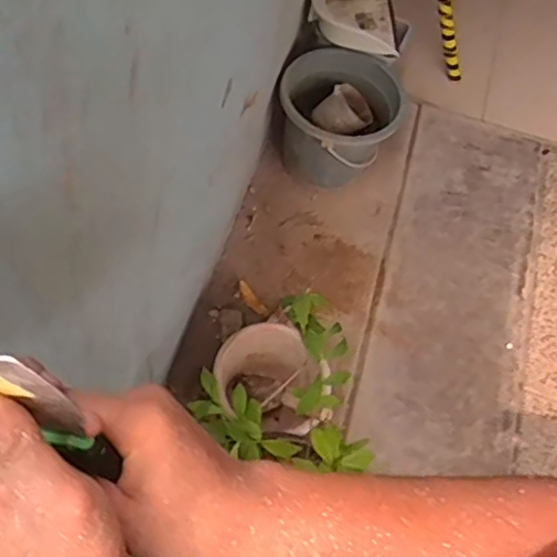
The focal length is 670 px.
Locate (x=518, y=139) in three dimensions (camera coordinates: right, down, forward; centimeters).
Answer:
(73.1, -43.2, 209.5)

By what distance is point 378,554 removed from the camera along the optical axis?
384mm

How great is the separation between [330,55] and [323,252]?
1.762ft

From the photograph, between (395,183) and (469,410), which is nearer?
(469,410)

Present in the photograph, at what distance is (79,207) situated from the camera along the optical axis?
0.524 m

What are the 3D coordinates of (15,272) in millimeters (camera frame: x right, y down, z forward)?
(-179, -4, 439)

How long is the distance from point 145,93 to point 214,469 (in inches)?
14.71

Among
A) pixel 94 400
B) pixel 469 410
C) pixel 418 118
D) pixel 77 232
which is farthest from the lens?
pixel 418 118

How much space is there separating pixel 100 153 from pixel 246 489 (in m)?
0.296

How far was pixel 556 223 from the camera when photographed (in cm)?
194.5

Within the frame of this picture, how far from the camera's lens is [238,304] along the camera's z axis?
165.4 cm

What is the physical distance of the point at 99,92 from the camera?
18.94 inches

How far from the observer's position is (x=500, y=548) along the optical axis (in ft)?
1.320

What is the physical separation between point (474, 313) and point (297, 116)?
70.1cm

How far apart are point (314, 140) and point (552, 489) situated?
1.310 meters

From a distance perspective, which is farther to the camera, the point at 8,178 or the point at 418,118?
the point at 418,118

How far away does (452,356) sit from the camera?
175.5 cm

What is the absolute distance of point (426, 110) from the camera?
82.21 inches

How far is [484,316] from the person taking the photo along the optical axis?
1.826m

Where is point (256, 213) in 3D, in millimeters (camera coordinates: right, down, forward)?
(-64, -183, 1837)

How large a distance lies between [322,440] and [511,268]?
104.0 centimetres

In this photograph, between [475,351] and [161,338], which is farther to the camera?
[475,351]

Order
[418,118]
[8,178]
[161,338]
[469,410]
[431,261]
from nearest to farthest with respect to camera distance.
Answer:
[8,178] < [161,338] < [469,410] < [431,261] < [418,118]
